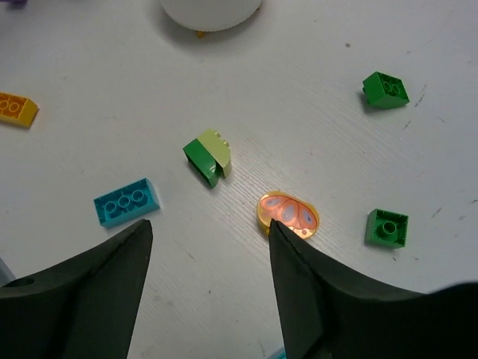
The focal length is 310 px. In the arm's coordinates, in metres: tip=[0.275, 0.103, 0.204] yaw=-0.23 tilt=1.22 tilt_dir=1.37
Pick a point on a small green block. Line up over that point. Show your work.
Small green block: pixel (386, 227)
Where the gripper would land: (231, 267)
Offset right in the picture ~ 0.159 m
Offset up in the picture ~ 0.037 m
Picture right, in the arm's axes = (cos(yaw), sin(yaw)) = (cos(-0.23), sin(-0.23)) = (0.974, -0.228)
Picture up, in the arm's axes = (-sin(yaw), cos(yaw)) = (0.228, 0.974)
Move = offset right * picture right + offset up * picture up = 0.159 * (0.974, -0.228) + 0.037 * (0.228, 0.974) = (0.163, 0.000) m
Goal = tip + move = (0.275, 0.103) + (0.163, 0.000) = (0.438, 0.103) m
Distance to move = sqrt(0.163**2 + 0.000**2) = 0.163 m
Lined up before the move (within 0.02 m)? 0.163 >= 0.02, so no
